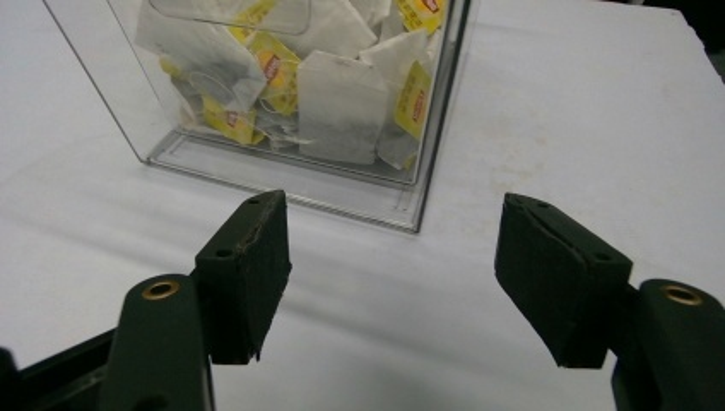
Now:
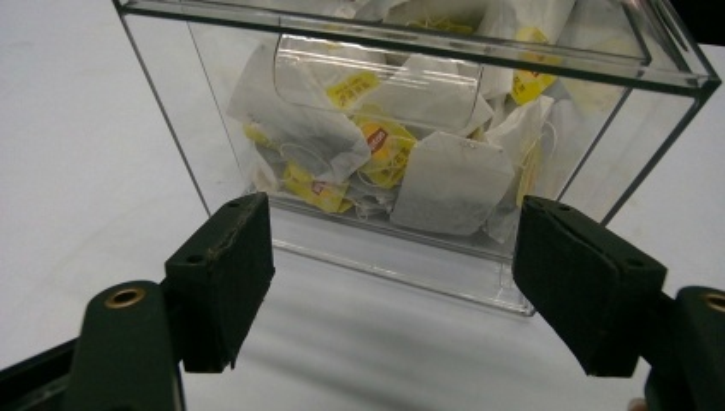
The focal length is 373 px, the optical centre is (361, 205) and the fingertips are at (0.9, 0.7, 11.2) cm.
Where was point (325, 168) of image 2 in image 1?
[230, 96]
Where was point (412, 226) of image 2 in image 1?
[319, 156]
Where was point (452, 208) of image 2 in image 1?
[344, 131]
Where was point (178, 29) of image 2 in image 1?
out of view
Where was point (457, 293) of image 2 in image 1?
[356, 215]
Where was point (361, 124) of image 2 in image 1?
[257, 51]
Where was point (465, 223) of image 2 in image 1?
[359, 147]
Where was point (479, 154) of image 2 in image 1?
[354, 72]
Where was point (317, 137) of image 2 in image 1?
[216, 64]
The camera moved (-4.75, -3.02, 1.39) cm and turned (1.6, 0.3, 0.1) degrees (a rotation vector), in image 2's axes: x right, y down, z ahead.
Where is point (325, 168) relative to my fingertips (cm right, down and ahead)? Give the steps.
Same point in image 1: (230, 96)
Lens distortion: small
With the camera's turn undone = (230, 96) rotated by (-1.6, -0.3, -0.1) degrees = (229, 107)
Shift in x = 229 - 325 = -96 px
Pixels from centre = 229 - 361 = -132 px
Depth = (focal length * move right - pixels from centre * move ahead) / shift = (373 * (-4.75) - (-132) * 1.39) / (-96) = (-1771.75 - (-183.48)) / (-96) = -1588.27 / (-96) = 16.5 cm
Right of the camera = (x - centre x) * depth / focal length = (325 - 361) * 16.5 / 373 = -1.6 cm
Down from the camera = (y - centre y) * depth / focal length = (168 - 205) * 16.5 / 373 = -1.6 cm
Offset = (right, down, depth) - fingertips = (-1.6, -1.6, 16.5) - (0.9, 0.7, 11.2) = (-2.5, -2.3, 5.3) cm
Between the fingers? no
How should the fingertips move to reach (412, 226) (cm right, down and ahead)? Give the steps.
Same point in image 1: (319, 156)
Lens distortion: small
With the camera's turn undone = (319, 156) rotated by (-1.6, -0.3, -0.1) degrees = (317, 167)
Shift in x = 317 - 412 = -95 px
Pixels from centre = 317 - 361 = -44 px
Depth = (focal length * move right - pixels from centre * move ahead) / shift = (373 * (-4.75) - (-44) * 1.39) / (-95) = (-1771.75 - (-61.16)) / (-95) = -1710.59 / (-95) = 18.0 cm
Right of the camera = (x - centre x) * depth / focal length = (412 - 361) * 18.0 / 373 = 2.5 cm
Down from the camera = (y - centre y) * depth / focal length = (226 - 205) * 18.0 / 373 = 1.0 cm
Offset = (right, down, depth) - fingertips = (2.5, 1.0, 18.0) - (0.9, 0.7, 11.2) = (1.6, 0.3, 6.8) cm
Between the fingers? no
